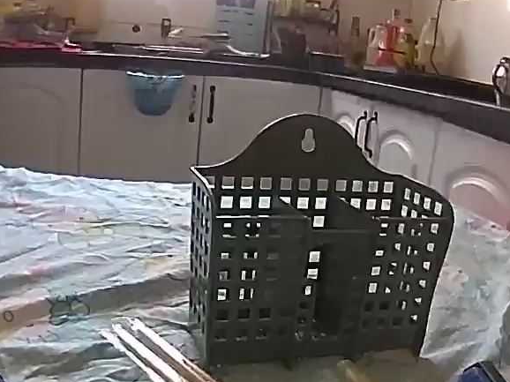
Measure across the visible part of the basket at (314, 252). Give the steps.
Real span ≈ 17.6 cm
Edge pixels: (321, 116), (321, 355)
Span in the image = 355 - 116 = 239 px
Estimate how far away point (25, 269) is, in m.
0.471
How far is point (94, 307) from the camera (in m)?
0.421
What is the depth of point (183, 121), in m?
1.832
